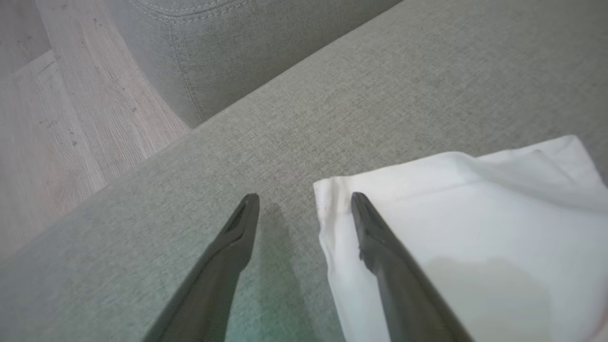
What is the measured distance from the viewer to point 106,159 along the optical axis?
524 mm

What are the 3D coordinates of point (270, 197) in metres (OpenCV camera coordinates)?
(-0.017, 0.008, 0.116)

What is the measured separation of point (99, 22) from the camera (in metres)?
0.63

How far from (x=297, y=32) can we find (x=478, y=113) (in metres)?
0.19

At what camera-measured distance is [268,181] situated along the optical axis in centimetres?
12.0

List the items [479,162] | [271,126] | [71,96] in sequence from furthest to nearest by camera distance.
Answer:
[71,96]
[271,126]
[479,162]

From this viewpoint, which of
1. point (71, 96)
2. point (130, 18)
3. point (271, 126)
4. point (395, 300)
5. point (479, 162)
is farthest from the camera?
point (71, 96)

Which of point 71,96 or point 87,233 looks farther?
point 71,96

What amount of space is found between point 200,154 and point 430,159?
12.5 centimetres

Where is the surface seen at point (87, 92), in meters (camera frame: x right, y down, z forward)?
(-0.557, -0.228, 0.570)

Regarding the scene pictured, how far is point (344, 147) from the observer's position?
12.2 cm

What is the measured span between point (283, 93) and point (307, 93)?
0.01m

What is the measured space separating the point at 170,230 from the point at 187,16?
193 millimetres

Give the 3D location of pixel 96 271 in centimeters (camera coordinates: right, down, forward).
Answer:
(-10.7, 4.7, 11.4)

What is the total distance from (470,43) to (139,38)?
287mm

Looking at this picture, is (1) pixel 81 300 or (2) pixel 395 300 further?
(1) pixel 81 300

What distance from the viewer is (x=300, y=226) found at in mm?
109

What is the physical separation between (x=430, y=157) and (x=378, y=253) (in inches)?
2.51

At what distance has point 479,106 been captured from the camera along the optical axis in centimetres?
12.1

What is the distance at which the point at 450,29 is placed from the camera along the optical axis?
146 millimetres

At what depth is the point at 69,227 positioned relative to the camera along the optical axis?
12.9 centimetres

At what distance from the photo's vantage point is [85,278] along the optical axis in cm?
11.3

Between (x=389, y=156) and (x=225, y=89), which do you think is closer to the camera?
(x=389, y=156)
